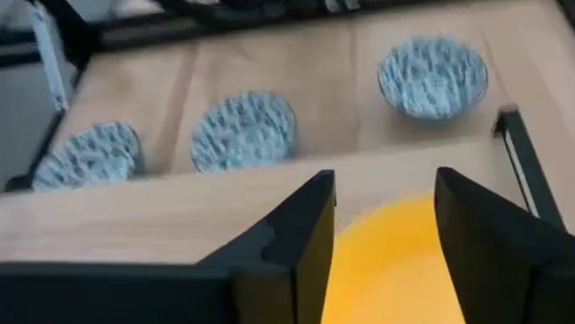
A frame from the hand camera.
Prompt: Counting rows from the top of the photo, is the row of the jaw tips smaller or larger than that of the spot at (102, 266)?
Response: Smaller

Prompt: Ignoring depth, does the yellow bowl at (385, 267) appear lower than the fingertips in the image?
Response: Yes

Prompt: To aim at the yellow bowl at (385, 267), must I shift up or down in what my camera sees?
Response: Down

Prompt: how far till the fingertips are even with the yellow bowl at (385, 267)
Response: 0.053 metres

